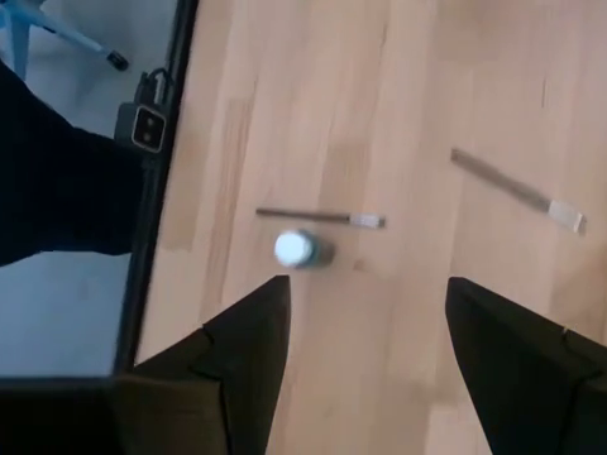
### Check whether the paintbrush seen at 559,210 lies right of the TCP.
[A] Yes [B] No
[A]

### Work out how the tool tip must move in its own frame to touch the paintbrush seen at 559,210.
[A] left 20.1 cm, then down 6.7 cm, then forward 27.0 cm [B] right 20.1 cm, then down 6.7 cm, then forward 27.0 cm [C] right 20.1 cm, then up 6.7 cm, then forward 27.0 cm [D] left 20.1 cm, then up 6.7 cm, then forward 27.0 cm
[B]

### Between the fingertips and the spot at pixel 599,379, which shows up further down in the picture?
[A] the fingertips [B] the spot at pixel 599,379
[B]

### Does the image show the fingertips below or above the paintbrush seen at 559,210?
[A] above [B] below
[B]

